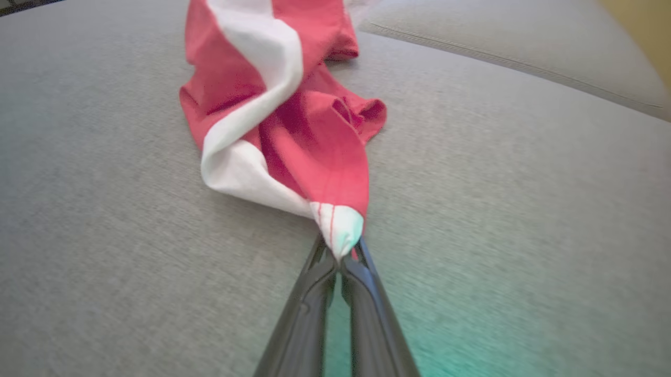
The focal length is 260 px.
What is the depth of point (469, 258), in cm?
11.5
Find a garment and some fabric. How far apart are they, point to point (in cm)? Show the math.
Garment: pixel (283, 126), depth ≈ 12.6 cm
Fabric: pixel (558, 40), depth ≈ 40.3 cm
Gap across the image ≈ 45.7 cm
Depth gap = 40.3 - 12.6 = 27.7 cm
Straight-line distance = √(gap across the image² + depth gap²) = √(45.7² + 27.7²) = 53.4 cm
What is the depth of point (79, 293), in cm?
10.3
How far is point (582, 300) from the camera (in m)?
0.11
